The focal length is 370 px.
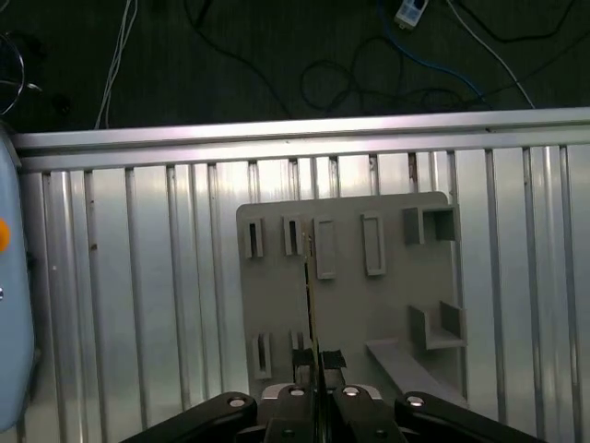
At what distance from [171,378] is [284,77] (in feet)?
3.463

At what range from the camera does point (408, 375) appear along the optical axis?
280mm

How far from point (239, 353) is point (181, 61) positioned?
110.3cm

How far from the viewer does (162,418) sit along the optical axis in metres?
0.356

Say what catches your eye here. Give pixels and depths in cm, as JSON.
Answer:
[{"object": "grey fixture plate", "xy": [369, 315], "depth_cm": 35.7}]

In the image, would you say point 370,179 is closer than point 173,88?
Yes

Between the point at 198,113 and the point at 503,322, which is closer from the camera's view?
the point at 503,322

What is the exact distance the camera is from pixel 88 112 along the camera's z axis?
1.174m

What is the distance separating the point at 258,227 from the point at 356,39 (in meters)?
1.096

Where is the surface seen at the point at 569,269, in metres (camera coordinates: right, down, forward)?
(0.283, 0.045, 0.372)

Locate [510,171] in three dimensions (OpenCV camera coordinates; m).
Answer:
(0.220, -0.056, 0.370)

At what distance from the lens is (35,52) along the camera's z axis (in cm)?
116.1

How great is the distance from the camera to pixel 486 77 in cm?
122.5

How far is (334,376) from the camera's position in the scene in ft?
0.446

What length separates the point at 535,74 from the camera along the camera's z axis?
123.8cm

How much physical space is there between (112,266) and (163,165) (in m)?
0.110

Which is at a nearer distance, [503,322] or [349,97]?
[503,322]

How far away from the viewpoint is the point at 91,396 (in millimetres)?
353
